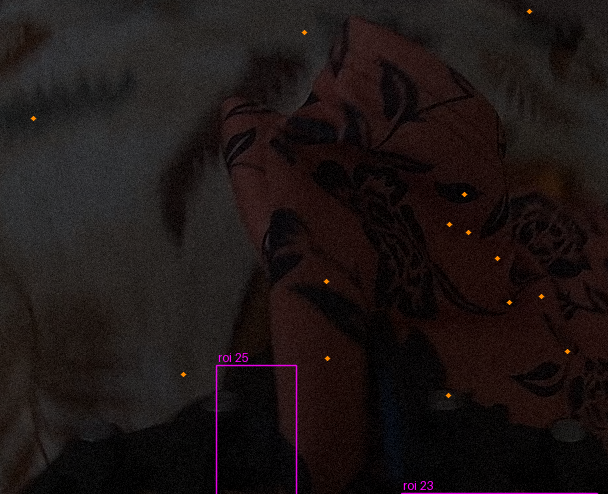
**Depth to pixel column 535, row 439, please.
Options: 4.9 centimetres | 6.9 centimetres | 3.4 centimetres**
6.9 centimetres

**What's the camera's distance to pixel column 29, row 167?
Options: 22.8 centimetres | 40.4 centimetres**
22.8 centimetres

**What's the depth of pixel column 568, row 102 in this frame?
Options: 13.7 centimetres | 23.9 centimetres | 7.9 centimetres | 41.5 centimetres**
41.5 centimetres

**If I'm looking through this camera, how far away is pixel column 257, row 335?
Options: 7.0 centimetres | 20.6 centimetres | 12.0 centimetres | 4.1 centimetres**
20.6 centimetres

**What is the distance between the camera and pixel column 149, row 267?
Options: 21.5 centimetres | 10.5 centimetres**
21.5 centimetres

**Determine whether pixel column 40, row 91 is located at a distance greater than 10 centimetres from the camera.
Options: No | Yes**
Yes

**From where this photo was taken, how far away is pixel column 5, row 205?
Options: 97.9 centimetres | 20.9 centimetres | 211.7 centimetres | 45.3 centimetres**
20.9 centimetres

